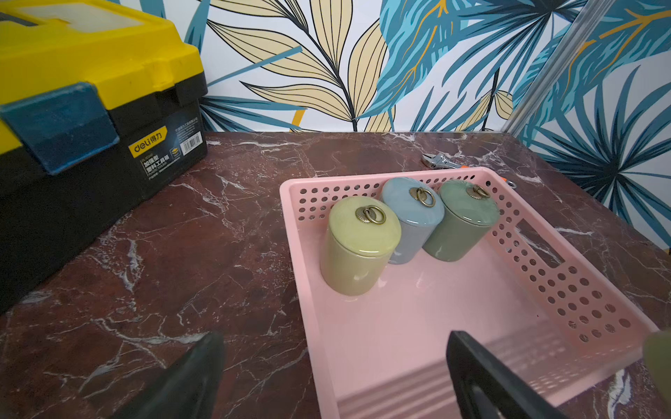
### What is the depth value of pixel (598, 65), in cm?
56.5 cm

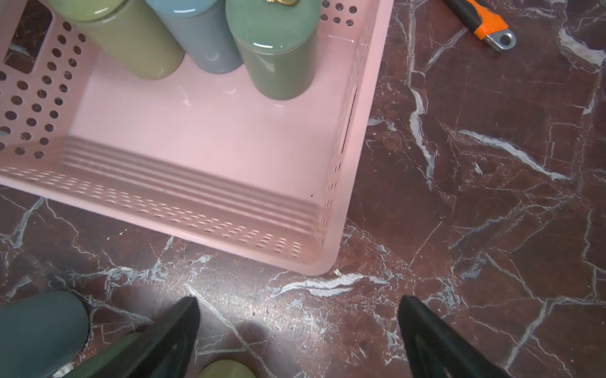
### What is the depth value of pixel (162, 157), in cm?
25.2 cm

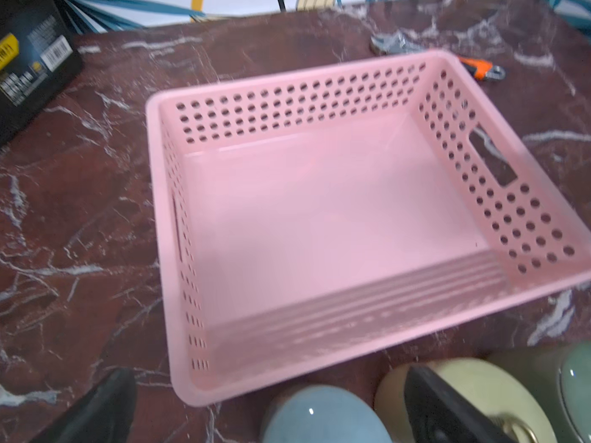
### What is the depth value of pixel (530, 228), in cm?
29.3 cm

